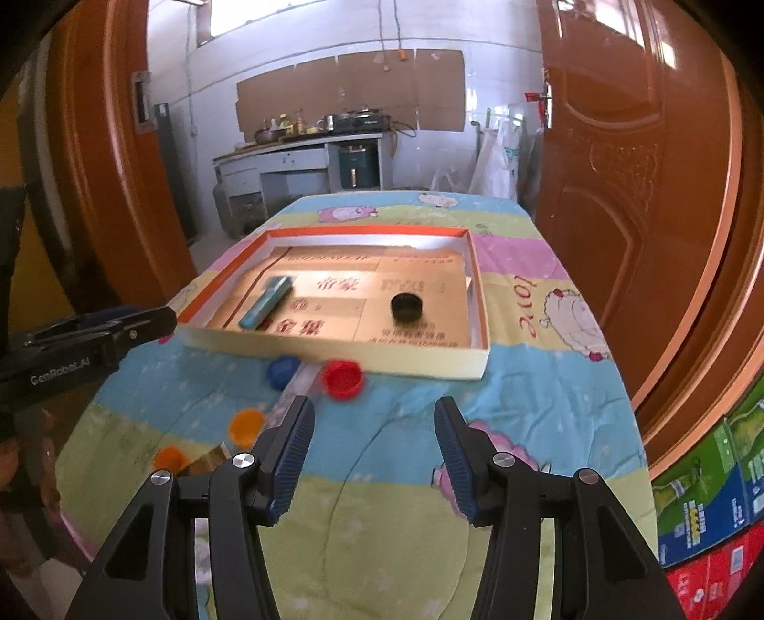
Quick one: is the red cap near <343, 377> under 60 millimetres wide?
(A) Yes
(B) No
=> A
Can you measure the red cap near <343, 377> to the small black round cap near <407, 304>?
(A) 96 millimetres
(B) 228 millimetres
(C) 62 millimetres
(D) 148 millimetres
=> A
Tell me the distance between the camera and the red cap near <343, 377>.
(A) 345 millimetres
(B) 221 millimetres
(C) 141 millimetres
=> B
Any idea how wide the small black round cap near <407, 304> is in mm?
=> 29 millimetres
